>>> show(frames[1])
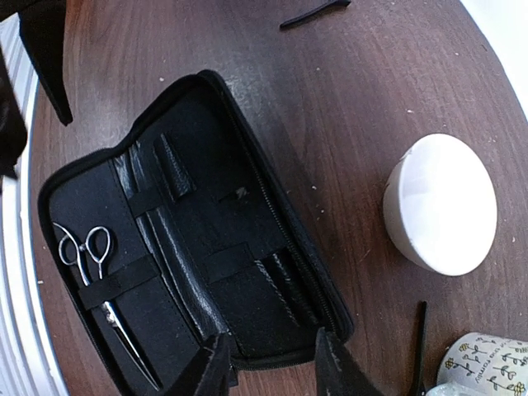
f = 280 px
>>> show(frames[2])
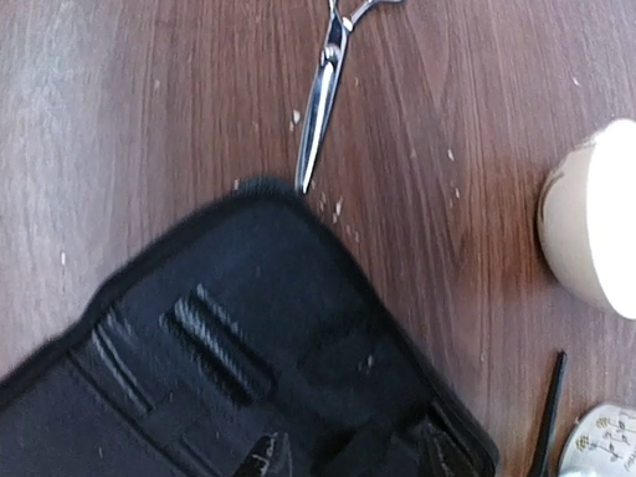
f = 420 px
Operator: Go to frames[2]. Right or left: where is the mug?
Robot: right
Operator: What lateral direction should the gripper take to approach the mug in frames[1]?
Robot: right
